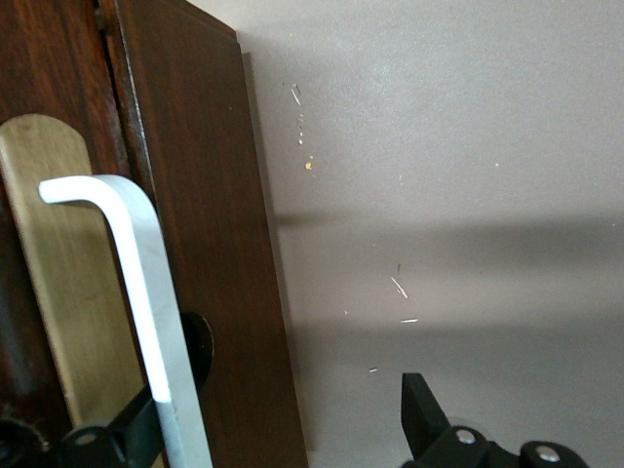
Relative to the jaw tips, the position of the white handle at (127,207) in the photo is higher.
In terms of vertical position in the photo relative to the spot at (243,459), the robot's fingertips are further up.
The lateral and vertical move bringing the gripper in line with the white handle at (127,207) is 1.8 in to the left and 3.0 in up.
